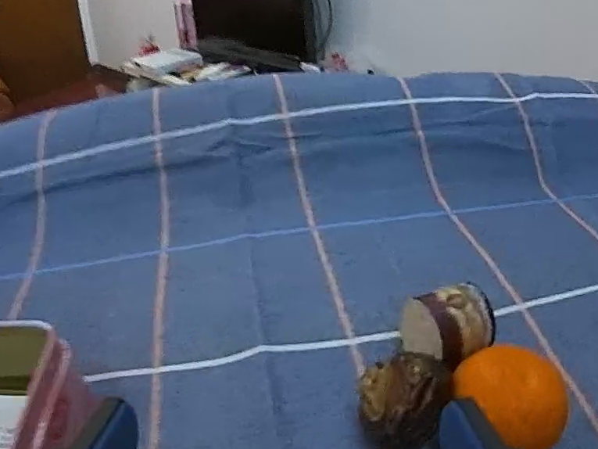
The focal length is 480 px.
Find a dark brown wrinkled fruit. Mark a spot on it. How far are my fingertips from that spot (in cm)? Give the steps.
Where the fingertips would meet: at (286, 403), depth ~ 13.1 cm
Dark brown wrinkled fruit: at (402, 394), depth ~ 15.6 cm
Ahead = object depth - fingertip depth = 15.6 - 13.1 = 2.5 cm
Right of the fingertips ~ 3.9 cm
Down from the fingertips ~ 0.5 cm
Straight-line distance = sqrt(ahead**2 + right**2 + down**2) = sqrt(2.5**2 + 3.9**2 + 0.5**2) = 4.7 cm
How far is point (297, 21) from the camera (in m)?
1.400
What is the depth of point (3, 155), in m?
0.306
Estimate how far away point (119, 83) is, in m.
3.301
